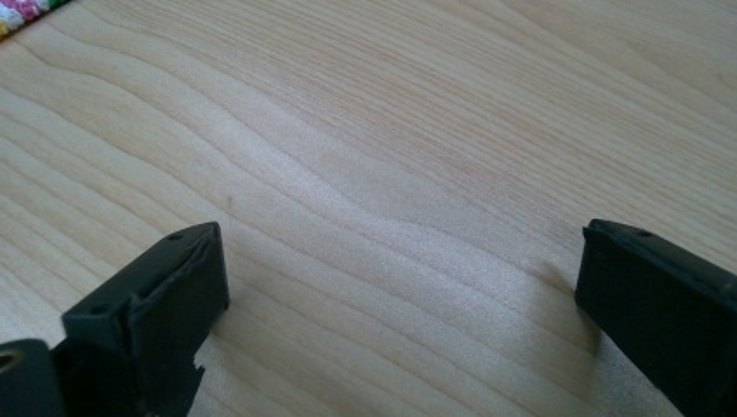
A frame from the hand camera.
**ok so the spot at column 209, row 291 and the spot at column 534, row 190, which one is further away from the camera in this shot
Tell me briefly.**
My answer is the spot at column 534, row 190.

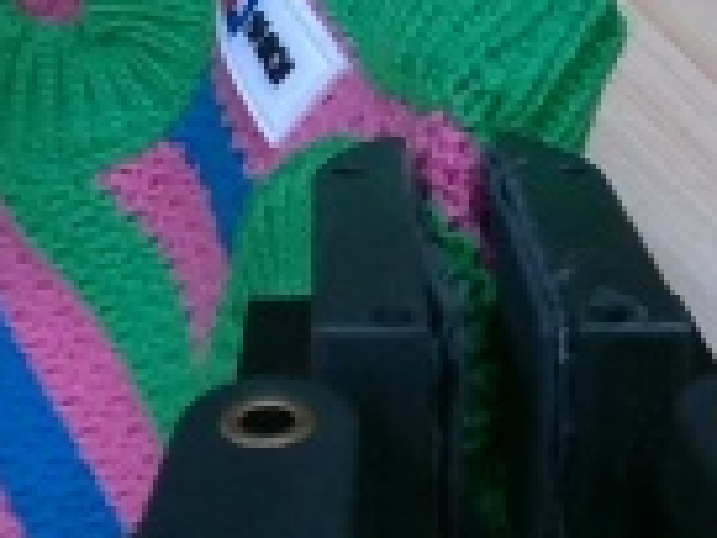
**ok so the label located at column 266, row 39 and the spot at column 340, row 192, which one is further away from the camera in this shot
Tell me briefly.**
My answer is the label located at column 266, row 39.

